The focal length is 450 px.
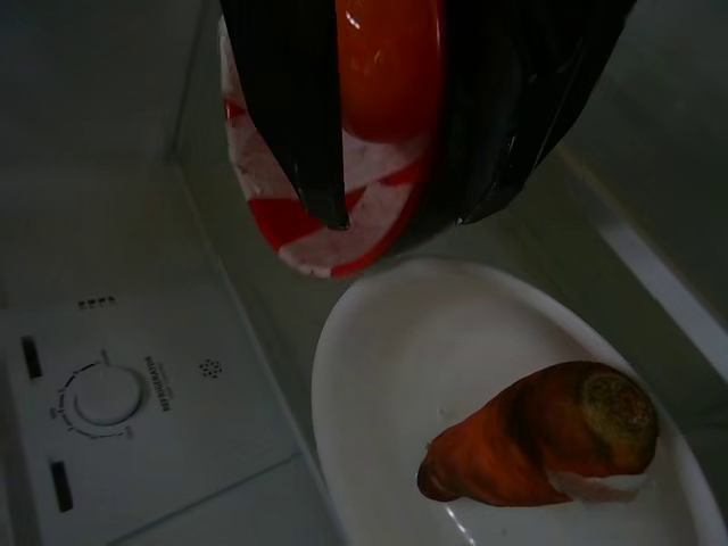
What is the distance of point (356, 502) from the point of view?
21.3cm

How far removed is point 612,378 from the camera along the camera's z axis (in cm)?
10.1

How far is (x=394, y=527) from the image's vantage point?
0.207m

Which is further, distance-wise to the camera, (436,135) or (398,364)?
(398,364)

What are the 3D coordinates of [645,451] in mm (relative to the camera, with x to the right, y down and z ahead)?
(60, 35, 95)

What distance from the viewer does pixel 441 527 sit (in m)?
0.203

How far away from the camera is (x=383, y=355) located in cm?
19.9

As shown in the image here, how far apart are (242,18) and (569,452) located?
107mm

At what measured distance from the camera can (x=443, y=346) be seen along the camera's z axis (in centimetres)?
18.3

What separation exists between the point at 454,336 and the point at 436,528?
0.094 meters

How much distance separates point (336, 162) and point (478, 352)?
0.112 metres

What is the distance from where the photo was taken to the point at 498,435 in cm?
12.7

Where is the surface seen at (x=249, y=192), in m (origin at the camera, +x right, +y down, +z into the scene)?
(-0.046, -0.038, 0.185)

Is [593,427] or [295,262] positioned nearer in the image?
[593,427]

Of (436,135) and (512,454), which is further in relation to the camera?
(512,454)

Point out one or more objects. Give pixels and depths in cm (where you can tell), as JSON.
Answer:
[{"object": "orange-brown vegetable", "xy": [546, 438], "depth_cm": 10.8}, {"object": "red-and-white patterned dish", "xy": [367, 224]}, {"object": "white bowl", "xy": [479, 374], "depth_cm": 17.3}]

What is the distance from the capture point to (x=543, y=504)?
0.413ft

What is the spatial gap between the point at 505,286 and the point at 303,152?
70mm
